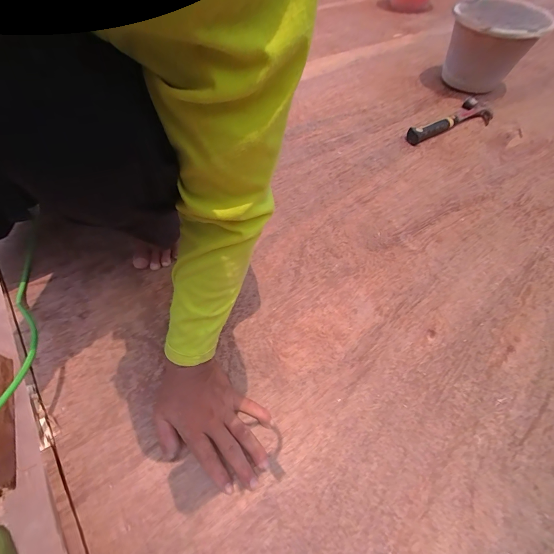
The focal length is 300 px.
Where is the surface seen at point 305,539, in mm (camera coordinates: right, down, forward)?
(30, 284, 315)

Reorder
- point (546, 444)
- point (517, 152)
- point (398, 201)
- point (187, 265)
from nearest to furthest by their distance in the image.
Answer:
point (187, 265)
point (546, 444)
point (398, 201)
point (517, 152)

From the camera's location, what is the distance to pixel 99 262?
525 mm

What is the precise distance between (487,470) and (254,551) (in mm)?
289

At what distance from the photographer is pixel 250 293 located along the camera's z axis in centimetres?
49.3

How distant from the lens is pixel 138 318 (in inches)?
18.41

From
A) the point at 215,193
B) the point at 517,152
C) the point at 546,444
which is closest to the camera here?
the point at 215,193

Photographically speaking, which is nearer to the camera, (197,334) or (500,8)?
(197,334)

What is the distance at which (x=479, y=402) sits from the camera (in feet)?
1.330

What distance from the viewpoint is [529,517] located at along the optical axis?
33.6 centimetres

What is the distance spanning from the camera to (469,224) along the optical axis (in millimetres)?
582

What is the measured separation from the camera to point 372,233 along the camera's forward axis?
1.841ft

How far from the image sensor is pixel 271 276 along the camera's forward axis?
0.508 metres

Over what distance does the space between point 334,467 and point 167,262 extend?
0.403 metres

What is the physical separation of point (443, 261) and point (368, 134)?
39.2 centimetres

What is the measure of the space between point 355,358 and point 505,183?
0.532m

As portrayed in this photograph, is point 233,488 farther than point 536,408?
No

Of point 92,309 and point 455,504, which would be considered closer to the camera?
point 455,504

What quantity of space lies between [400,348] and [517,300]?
0.228 m

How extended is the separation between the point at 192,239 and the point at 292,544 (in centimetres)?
34.1

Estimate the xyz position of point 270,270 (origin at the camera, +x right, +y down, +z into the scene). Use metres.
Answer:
(-0.012, -0.011, 0.515)

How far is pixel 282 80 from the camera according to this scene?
178 mm

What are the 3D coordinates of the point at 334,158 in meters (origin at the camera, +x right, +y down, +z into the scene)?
(0.132, -0.271, 0.692)
